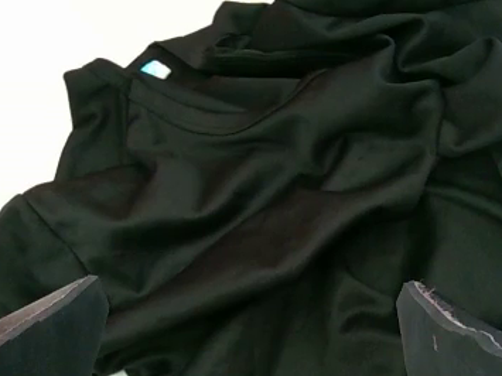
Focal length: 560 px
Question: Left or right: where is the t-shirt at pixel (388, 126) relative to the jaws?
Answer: From what I can see, right.

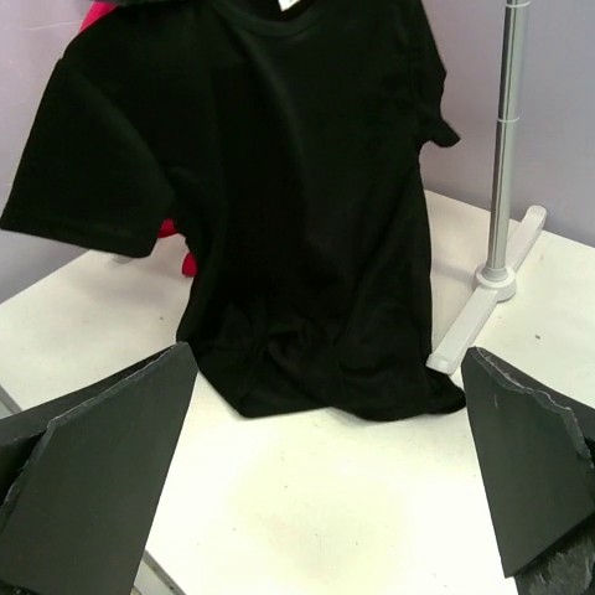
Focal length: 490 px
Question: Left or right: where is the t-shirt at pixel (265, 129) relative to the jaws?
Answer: From what I can see, left.

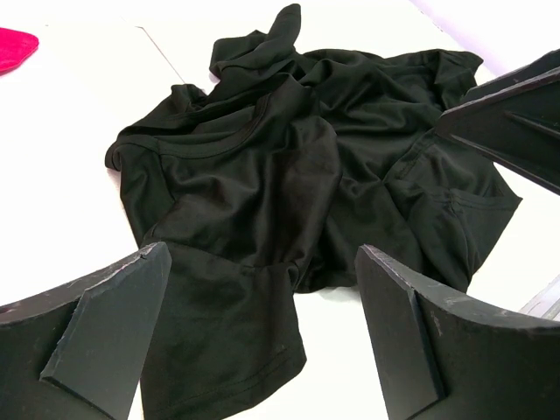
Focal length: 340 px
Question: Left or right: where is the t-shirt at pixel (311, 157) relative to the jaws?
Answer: From what I can see, right.

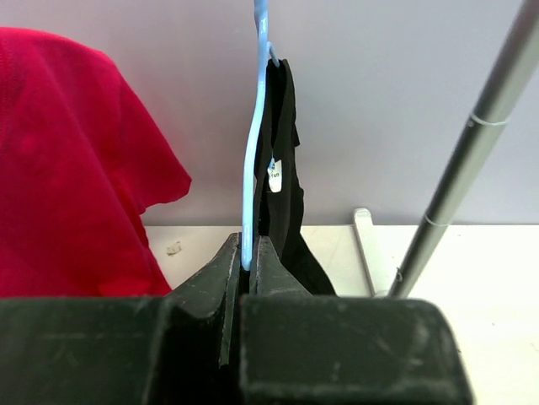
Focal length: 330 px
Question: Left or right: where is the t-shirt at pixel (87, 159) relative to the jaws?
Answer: From what I can see, left.

